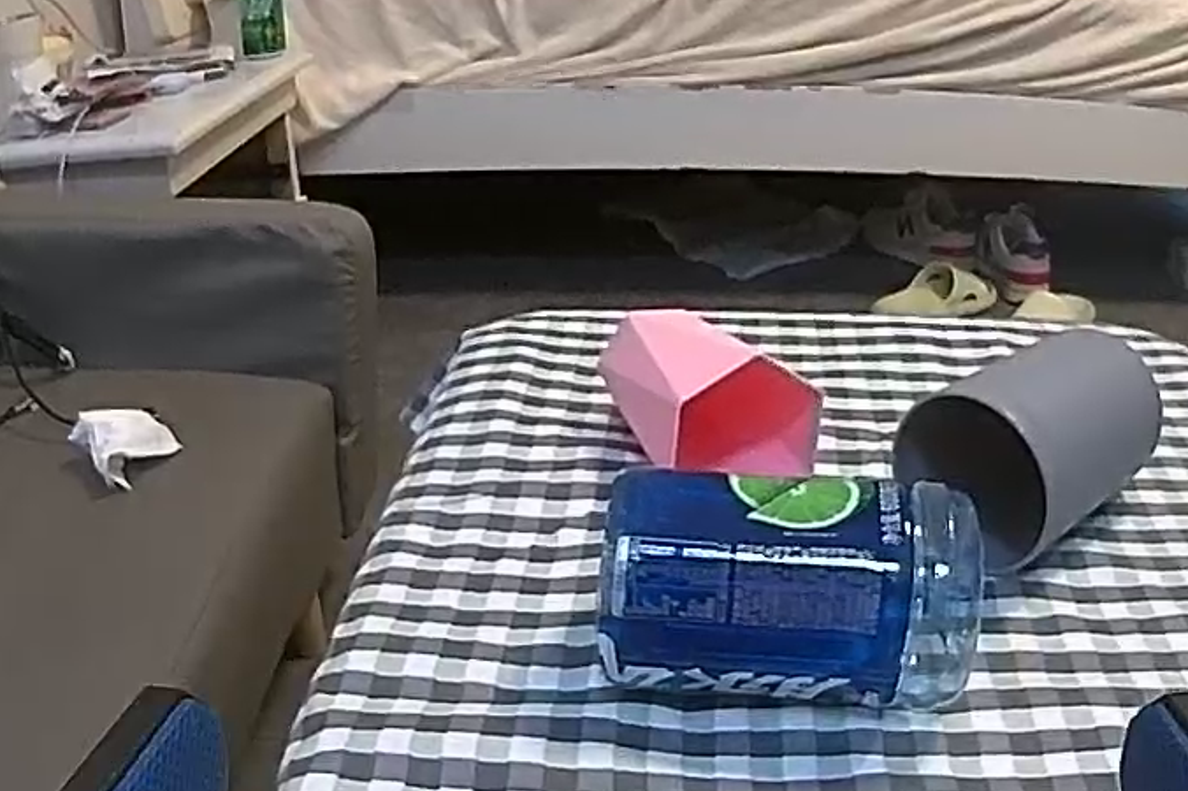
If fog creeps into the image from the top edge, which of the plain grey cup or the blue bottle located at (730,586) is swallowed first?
the plain grey cup

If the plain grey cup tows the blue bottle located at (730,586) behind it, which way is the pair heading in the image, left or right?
right

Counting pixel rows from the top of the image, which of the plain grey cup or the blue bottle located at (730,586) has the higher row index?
the blue bottle

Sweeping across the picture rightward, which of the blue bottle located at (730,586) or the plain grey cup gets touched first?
the blue bottle

